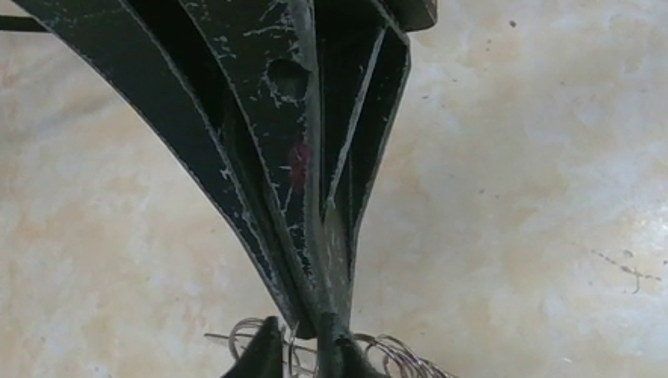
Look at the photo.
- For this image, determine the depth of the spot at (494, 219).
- ~344mm
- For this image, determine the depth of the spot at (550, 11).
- ~378mm
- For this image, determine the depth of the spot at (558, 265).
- ~324mm
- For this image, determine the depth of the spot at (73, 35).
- ~113mm
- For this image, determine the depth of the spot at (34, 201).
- ~483mm
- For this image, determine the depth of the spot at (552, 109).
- ~355mm
